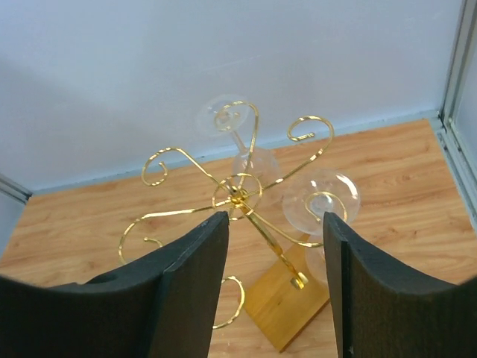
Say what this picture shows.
A gold wire stand with curled arms and a square wooden base lies tipped over between two black gripper fingers, with clear glass-like items hanging from or resting near some of its arms.
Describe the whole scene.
A gold-coloured stand with several curling arms is tilted on a brown wooden surface, its square wooden base toward the camera. Clear, round-bottomed items that look like wine glasses are around some of the arms. Pale walls surround the surface, and two dark gripper fingers reach in from the bottom of the view.
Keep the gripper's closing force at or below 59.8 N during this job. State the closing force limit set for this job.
The closing force limit is 59.8 N.
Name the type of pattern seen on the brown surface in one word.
Woodgrain
Distance, please: fingertips to the rack located at column 237, row 193. Give it in cm.
19.4
